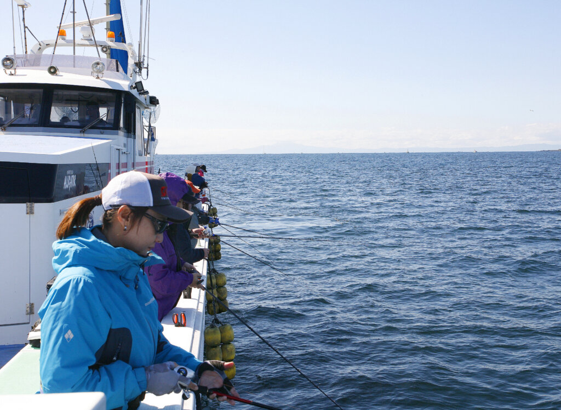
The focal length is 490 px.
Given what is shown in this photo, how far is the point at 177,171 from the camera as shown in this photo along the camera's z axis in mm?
58938

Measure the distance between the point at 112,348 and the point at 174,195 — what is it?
3.01 m

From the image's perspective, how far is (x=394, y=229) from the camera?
20.1 m

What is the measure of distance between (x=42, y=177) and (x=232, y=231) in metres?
14.7

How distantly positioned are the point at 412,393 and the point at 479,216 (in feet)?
60.9

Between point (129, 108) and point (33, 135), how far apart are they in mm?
2052

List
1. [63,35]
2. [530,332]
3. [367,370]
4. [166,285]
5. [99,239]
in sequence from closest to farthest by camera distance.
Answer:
[99,239]
[166,285]
[367,370]
[530,332]
[63,35]

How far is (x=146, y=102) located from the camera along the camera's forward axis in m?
10.3

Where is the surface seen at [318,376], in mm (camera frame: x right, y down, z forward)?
(582, 2625, 7492)

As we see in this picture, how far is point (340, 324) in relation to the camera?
9.63 meters

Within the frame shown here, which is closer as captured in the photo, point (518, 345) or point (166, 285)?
point (166, 285)

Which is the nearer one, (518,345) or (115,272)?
(115,272)

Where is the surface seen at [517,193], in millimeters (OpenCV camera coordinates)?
(17213, -814, 35531)

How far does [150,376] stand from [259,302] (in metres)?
8.79

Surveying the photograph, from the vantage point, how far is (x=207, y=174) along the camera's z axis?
65.4 meters

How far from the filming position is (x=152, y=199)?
2.17 meters

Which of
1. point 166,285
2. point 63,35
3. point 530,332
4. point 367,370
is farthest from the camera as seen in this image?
point 63,35

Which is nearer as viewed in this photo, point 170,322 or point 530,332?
point 170,322

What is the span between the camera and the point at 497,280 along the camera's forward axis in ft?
41.6

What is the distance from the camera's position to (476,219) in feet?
75.5

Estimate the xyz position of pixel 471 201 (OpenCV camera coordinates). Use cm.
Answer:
(1177, -19, 3022)

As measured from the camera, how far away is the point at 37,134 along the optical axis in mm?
7246

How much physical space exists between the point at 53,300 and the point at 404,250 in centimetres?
1509
